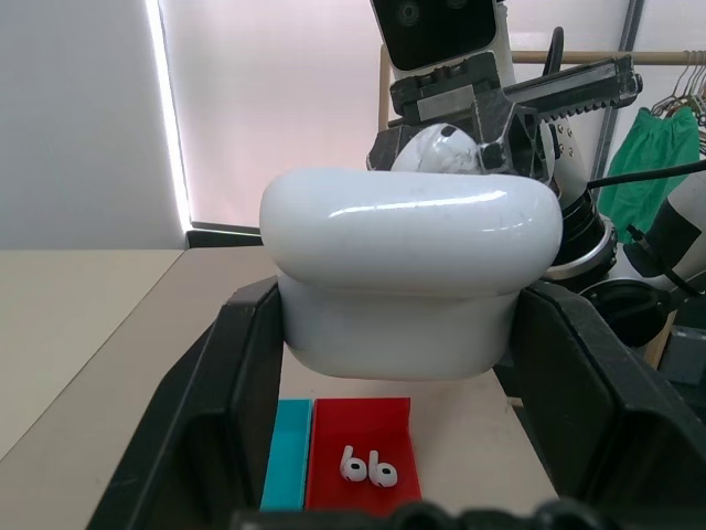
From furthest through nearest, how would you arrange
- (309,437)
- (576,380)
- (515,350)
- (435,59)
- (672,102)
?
(672,102)
(309,437)
(435,59)
(515,350)
(576,380)

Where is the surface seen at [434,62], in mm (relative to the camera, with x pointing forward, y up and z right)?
(155, 75, 29)

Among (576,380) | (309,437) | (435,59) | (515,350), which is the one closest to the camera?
(576,380)

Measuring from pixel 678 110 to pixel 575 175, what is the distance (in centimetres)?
94.9

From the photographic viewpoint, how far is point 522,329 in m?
0.09

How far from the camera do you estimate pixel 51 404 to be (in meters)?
0.36

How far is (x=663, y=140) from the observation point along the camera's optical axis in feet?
3.10

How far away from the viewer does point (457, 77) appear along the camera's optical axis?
151 millimetres

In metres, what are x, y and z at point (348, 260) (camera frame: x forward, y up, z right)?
(0.075, 0.001, -0.001)

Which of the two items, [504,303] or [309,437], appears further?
[309,437]

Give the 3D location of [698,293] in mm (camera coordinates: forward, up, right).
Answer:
(292, -17, 237)

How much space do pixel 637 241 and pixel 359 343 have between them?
0.31 meters

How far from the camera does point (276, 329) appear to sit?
0.09 meters

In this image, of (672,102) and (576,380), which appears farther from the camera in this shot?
(672,102)

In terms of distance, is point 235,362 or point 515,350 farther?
point 515,350

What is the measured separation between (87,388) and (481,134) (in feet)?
1.34

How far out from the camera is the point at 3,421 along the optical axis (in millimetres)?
343

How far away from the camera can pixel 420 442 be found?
12.66 inches

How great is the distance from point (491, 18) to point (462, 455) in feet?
0.91

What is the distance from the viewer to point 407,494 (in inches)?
10.92

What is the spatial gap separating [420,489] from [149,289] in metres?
0.43

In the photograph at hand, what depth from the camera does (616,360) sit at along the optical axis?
64 millimetres
